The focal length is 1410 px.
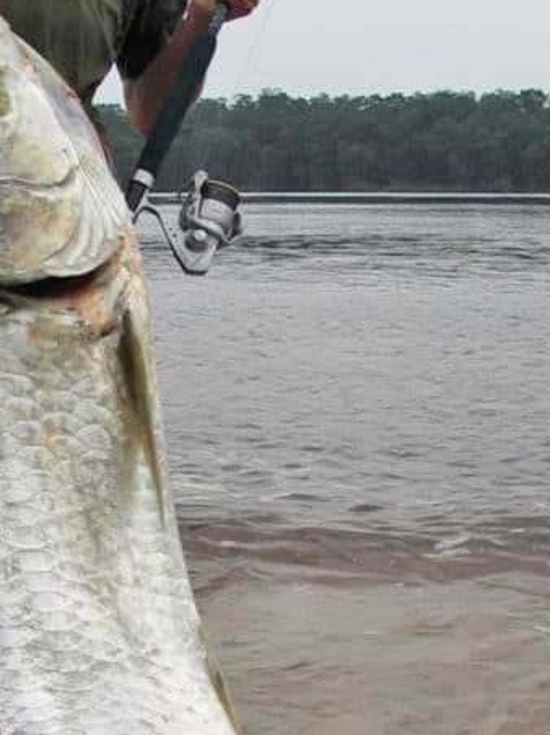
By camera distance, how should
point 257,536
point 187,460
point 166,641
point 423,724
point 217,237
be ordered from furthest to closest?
point 187,460 > point 257,536 > point 217,237 > point 423,724 > point 166,641

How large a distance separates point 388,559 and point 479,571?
440 mm

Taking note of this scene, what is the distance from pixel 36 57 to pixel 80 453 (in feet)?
3.12

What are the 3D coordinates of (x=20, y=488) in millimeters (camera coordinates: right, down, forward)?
(-536, 253, 2938)

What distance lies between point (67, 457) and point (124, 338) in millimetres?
304

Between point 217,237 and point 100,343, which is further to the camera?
point 217,237

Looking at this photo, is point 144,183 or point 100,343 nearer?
point 100,343

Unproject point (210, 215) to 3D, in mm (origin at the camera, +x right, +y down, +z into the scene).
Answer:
(-227, -528, 5015)

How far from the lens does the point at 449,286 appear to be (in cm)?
2331

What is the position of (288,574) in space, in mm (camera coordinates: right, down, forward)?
(60, 887, 5988)

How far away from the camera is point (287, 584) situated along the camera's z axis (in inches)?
229

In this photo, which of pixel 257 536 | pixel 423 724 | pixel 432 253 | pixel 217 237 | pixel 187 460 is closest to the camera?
pixel 423 724

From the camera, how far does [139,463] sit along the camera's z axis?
10.1ft

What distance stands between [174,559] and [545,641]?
2.16 m

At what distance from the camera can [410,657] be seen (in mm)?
4653

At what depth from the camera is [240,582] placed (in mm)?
5814

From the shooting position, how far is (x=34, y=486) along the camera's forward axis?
2949 mm

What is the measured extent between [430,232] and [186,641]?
43.0m

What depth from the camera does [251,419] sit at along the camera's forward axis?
1056cm

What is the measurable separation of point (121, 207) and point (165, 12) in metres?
1.35

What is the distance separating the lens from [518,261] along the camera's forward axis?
95.7 ft

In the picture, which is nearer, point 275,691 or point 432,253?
point 275,691

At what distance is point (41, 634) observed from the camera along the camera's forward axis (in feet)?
9.26
